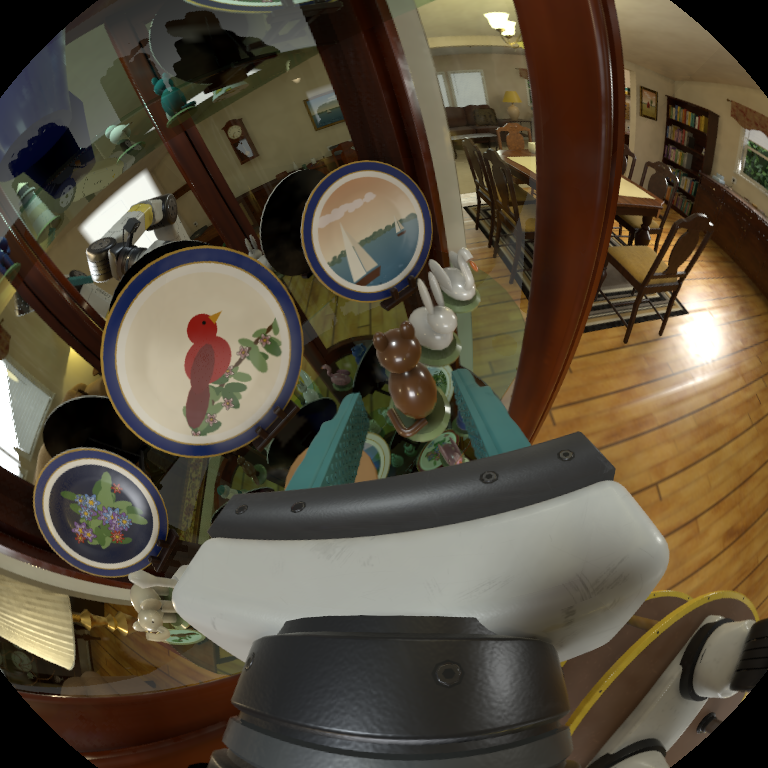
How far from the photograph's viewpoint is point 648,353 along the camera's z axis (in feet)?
4.414

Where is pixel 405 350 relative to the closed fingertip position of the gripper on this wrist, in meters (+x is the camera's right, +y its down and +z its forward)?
(-0.003, -0.031, -0.004)

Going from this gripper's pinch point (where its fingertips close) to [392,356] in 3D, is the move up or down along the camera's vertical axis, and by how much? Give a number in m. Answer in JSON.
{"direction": "up", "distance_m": 0.027}

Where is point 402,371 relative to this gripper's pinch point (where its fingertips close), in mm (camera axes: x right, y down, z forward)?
(-4, -18, 6)

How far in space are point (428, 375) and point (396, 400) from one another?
3.0 centimetres

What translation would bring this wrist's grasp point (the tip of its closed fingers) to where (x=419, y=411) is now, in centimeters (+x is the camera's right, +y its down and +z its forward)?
(1.0, 1.1, 2.4)

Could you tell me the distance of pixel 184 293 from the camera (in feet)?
0.645

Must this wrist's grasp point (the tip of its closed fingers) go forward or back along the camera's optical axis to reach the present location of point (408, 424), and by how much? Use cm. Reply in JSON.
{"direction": "forward", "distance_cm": 5.2}

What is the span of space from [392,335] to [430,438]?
0.093 m

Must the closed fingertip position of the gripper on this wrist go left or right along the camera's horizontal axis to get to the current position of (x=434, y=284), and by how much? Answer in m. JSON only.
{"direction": "right", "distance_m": 0.025}

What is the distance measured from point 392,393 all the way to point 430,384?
0.093ft

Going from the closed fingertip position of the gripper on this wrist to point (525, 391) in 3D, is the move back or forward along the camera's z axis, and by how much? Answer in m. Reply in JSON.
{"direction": "forward", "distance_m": 0.024}

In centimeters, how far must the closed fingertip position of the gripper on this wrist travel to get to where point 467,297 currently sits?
16.8

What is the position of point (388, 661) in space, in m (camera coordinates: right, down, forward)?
(0.001, 0.034, 0.024)

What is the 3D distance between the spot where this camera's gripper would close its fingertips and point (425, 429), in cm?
5.6

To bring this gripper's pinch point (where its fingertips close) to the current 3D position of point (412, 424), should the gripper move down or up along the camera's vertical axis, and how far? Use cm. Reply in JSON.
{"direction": "down", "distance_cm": 2.4}

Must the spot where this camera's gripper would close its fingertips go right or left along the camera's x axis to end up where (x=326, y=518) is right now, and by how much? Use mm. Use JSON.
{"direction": "left", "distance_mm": 30}

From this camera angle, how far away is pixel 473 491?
0.061 metres

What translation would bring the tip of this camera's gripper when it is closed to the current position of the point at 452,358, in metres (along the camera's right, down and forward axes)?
(0.051, -0.034, 0.090)

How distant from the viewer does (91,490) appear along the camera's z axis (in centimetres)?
17.3
